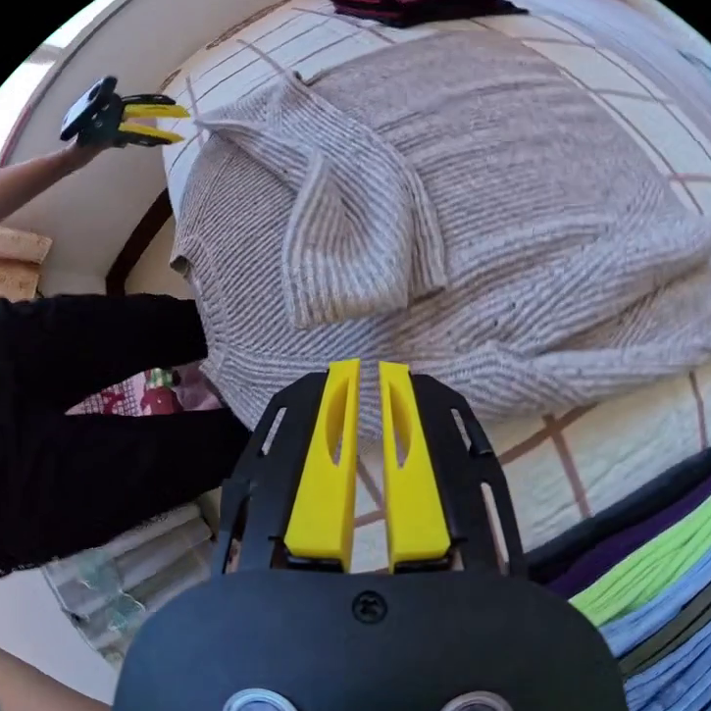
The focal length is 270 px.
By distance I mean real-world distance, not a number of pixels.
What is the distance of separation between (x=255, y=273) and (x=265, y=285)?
0.069 ft

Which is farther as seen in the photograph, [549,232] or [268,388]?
[268,388]

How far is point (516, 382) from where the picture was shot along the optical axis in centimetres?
15.9

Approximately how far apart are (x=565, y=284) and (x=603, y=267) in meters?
0.039

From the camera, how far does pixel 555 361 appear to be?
15.7 centimetres

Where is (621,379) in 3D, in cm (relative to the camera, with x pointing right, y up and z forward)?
(19.5, -0.9, 13.9)

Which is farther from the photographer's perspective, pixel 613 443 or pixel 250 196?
pixel 250 196

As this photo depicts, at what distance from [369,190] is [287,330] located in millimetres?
152

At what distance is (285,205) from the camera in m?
0.262

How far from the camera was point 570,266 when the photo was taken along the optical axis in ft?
0.541

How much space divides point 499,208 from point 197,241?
33.9 cm

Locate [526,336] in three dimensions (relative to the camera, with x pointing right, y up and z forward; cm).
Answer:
(12.6, 1.8, 17.8)

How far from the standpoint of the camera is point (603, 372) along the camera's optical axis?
0.143m

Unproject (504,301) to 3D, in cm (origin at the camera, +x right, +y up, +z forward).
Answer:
(11.1, 4.4, 18.5)

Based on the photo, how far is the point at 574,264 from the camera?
16.4cm

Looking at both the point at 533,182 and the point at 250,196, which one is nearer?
the point at 533,182

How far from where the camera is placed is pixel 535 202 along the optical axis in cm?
18.5

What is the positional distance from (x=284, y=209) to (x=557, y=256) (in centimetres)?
25.7

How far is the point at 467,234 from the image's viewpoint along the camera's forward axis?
0.203 meters

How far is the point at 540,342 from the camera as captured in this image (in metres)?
0.173

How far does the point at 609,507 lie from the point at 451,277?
0.858 ft
